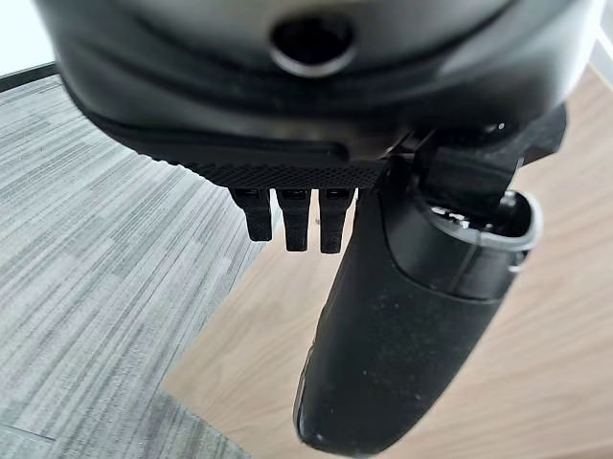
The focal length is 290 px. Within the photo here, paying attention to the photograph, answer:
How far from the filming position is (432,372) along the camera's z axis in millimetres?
67

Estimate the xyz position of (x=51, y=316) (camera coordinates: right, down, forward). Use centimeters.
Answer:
(-55.3, 15.3, 59.4)

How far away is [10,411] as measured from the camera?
18.74 inches

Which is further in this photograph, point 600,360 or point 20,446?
point 20,446

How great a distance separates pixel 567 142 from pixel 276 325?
347 mm

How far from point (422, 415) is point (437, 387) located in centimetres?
1.1

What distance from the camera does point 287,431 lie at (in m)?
0.513

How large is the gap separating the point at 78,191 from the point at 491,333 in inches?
39.40

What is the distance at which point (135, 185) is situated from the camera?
0.911 meters

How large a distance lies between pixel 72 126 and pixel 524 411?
50.38 inches

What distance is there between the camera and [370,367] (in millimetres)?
70

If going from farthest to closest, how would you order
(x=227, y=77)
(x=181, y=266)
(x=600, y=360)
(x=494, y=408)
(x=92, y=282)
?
(x=181, y=266) → (x=92, y=282) → (x=494, y=408) → (x=600, y=360) → (x=227, y=77)

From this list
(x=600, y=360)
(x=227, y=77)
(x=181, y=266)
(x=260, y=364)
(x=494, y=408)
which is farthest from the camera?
(x=181, y=266)

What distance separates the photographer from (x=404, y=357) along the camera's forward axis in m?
0.066

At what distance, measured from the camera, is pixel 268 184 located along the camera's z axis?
9.4 centimetres

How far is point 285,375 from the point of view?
43.4cm

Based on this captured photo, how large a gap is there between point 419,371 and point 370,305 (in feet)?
0.064

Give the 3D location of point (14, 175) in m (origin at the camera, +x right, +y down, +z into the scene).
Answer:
(-0.770, -0.168, 0.722)

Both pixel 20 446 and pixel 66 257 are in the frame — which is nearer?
pixel 20 446

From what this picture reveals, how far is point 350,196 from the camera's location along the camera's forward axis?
12.7 centimetres

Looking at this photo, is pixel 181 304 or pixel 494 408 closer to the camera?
pixel 494 408

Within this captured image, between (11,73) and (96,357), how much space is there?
89.9 centimetres

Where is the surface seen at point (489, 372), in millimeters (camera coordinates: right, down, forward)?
(176, 136, 301)
